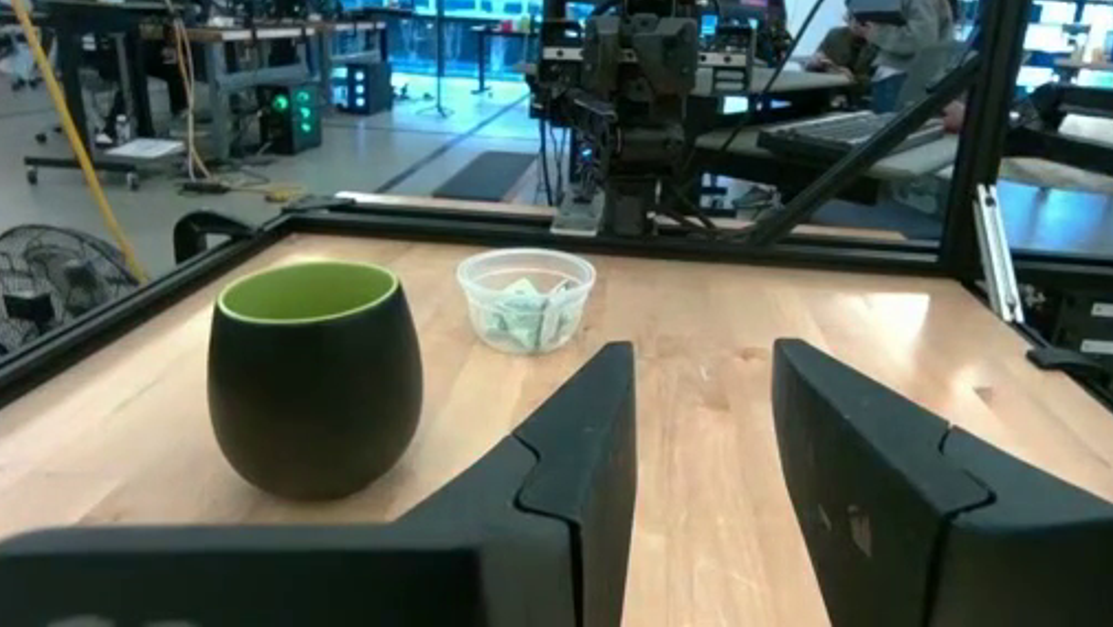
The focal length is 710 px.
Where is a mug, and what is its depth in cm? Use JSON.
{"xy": [315, 353], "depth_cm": 32.3}
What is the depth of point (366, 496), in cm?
36.7
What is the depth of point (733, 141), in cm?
115.4
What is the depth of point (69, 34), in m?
3.817
